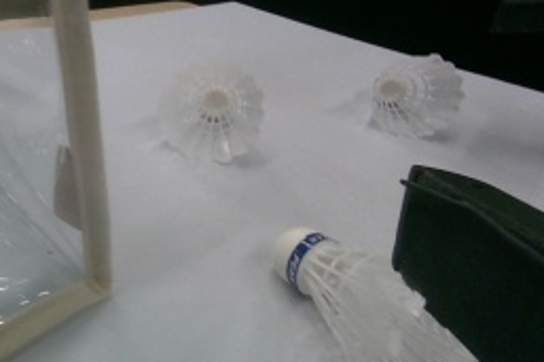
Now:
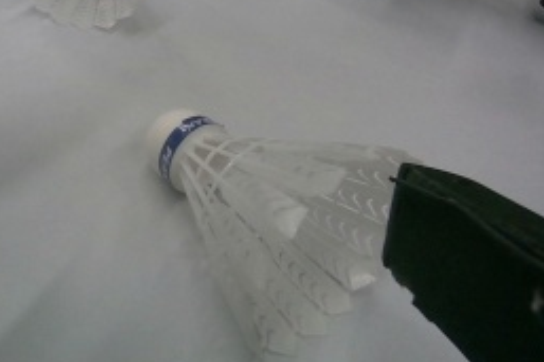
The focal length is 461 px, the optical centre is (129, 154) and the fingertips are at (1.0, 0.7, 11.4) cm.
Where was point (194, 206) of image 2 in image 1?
[321, 305]
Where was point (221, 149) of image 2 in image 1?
[343, 257]
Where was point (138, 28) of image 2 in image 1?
[248, 163]
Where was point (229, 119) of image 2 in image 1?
[339, 238]
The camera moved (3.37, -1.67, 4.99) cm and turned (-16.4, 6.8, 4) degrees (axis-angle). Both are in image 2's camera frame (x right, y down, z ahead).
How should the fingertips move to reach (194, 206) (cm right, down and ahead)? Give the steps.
In image 1: (321, 305)
Lens distortion: small
With the camera's turn undone = (321, 305) rotated by (16.4, -6.8, -4) degrees = (257, 154)
Parallax in x = 257 - 194 = 63 px
Pixels from centre = 257 - 129 = 128 px
Depth = (focal length · move right - pixels from centre · move ahead) / parallax = (461 · 3.37 - 128 · 4.99) / 63 = (1553.57 - 638.72) / 63 = 914.85 / 63 = 14.5 cm
Right of the camera = (x - centre x) · depth / focal length = (194 - 129) · 14.5 / 461 = 2.0 cm
Down from the camera = (y - centre y) · depth / focal length = (206 - 154) · 14.5 / 461 = 1.6 cm
From the fingertips = (right, down, depth) - fingertips = (2.0, 1.6, 14.5) - (1.0, 0.7, 11.4) = (1.0, 0.9, 3.1) cm
Between the fingers? no
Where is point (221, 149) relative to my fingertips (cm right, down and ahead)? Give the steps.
In image 1: (343, 257)
Lens distortion: small
With the camera's turn undone = (343, 257) rotated by (16.4, -6.8, -4) degrees = (278, 109)
Parallax in x = 278 - 221 = 57 px
Pixels from centre = 278 - 129 = 149 px
Depth = (focal length · move right - pixels from centre · move ahead) / parallax = (461 · 3.37 - 149 · 4.99) / 57 = (1553.57 - 743.51) / 57 = 810.06 / 57 = 14.2 cm
Right of the camera = (x - centre x) · depth / focal length = (221 - 129) · 14.2 / 461 = 2.8 cm
Down from the camera = (y - centre y) · depth / focal length = (149 - 154) · 14.2 / 461 = -0.2 cm
From the fingertips = (right, down, depth) - fingertips = (2.8, -0.2, 14.2) - (1.0, 0.7, 11.4) = (1.8, -0.9, 2.8) cm
Between the fingers? no
